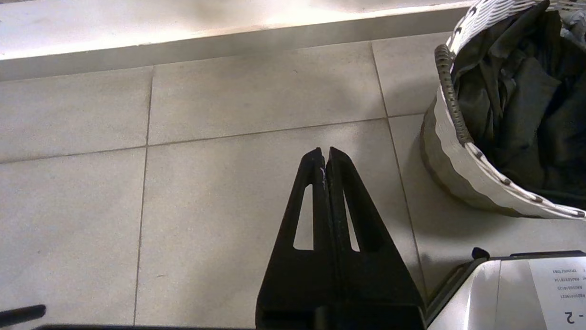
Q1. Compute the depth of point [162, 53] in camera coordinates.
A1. approximately 80.6 cm

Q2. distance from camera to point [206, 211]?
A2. approximately 69.4 cm

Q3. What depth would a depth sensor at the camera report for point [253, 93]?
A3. approximately 79.1 cm

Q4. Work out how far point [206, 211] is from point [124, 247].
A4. approximately 19.2 cm

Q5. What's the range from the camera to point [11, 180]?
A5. approximately 75.1 cm

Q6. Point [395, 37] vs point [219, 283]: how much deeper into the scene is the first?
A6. approximately 18.1 cm

